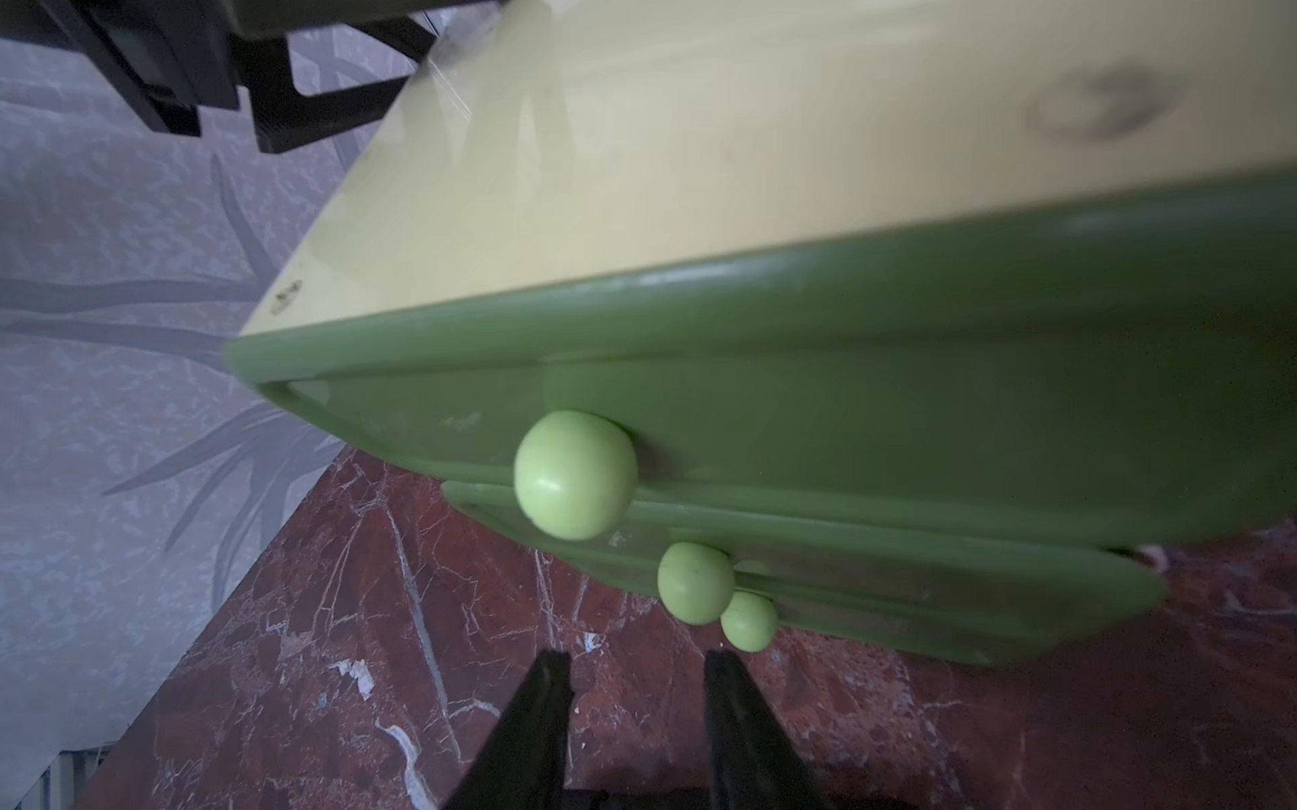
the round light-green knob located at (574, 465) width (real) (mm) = 22
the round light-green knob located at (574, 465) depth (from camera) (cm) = 7.9
